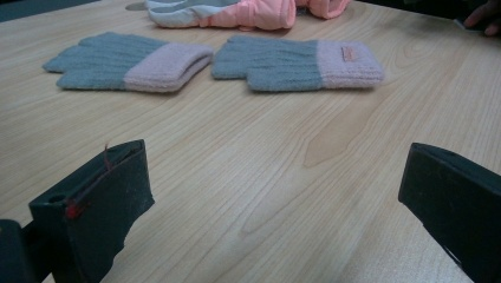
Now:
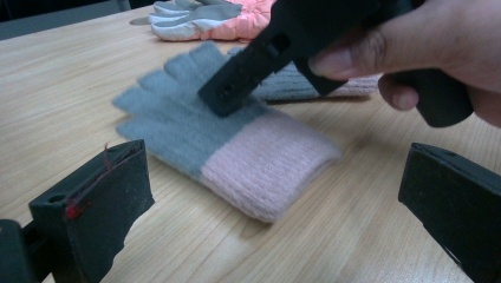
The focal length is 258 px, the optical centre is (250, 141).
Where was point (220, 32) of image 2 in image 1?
[219, 19]
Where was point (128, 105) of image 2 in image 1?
moved
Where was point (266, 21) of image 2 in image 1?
[267, 8]
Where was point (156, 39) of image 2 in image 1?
[153, 26]
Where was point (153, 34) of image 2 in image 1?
[150, 21]
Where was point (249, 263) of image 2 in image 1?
[250, 260]
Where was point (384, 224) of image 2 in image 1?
[388, 221]
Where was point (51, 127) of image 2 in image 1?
[44, 117]
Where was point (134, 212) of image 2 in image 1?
on the gripper
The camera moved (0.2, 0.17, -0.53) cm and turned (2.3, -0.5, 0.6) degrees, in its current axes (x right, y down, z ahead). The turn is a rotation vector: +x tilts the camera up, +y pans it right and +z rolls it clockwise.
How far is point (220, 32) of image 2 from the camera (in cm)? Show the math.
Match in image 1: (219, 19)
Lens distortion: small
Corrected for the turn = (219, 19) rotated by (-2.3, 0.5, -0.6) degrees = (221, 32)
Disparity in x = 221 − 220 = 1 px, too small to triangulate
Depth ≈ 33.0 cm
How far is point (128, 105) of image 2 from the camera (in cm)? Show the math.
Match in image 1: it moved, so can't triangulate
Depth ≈ 19.4 cm
